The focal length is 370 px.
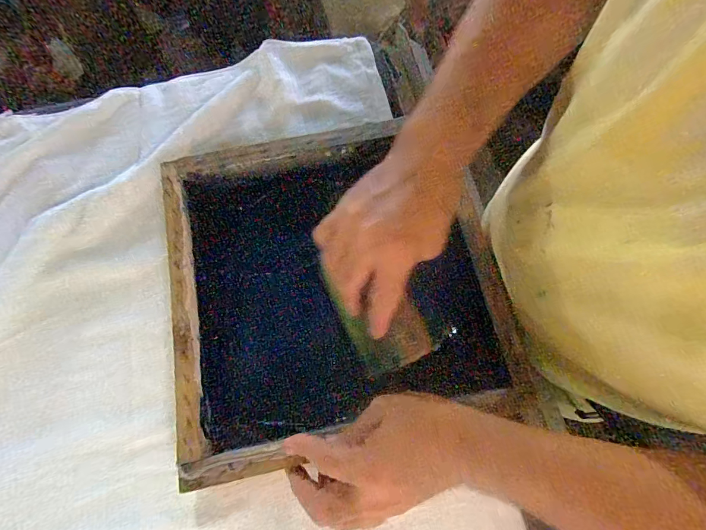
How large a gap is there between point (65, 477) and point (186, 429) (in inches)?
5.91

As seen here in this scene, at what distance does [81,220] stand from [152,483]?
12.04 inches

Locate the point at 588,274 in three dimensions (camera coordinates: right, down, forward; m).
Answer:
(0.168, 0.006, 0.267)

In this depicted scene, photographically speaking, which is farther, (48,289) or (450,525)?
(48,289)

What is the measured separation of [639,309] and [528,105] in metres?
0.194

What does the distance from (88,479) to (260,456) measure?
7.43 inches

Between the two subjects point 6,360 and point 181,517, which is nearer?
point 181,517

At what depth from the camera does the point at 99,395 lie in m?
0.394

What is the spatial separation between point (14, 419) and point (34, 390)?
0.031m

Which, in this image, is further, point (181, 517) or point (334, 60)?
point (334, 60)

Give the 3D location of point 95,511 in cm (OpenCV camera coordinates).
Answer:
(-24.6, 23.5, 35.7)

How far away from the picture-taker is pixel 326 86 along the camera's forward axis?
0.516 meters

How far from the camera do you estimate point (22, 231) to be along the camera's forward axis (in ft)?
1.465

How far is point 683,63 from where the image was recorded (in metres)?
0.189

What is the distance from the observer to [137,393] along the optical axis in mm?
393

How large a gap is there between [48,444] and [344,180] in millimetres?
414

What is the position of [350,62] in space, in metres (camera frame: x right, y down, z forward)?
(-0.004, -0.287, 0.528)

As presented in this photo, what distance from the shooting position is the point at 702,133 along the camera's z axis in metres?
0.191

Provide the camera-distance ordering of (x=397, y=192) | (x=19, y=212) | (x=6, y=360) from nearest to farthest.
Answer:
(x=397, y=192)
(x=6, y=360)
(x=19, y=212)

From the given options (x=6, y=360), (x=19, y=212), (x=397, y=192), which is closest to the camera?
(x=397, y=192)

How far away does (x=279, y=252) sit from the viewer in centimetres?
42.6

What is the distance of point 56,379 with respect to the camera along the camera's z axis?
0.402 m

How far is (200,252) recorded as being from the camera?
1.350 ft
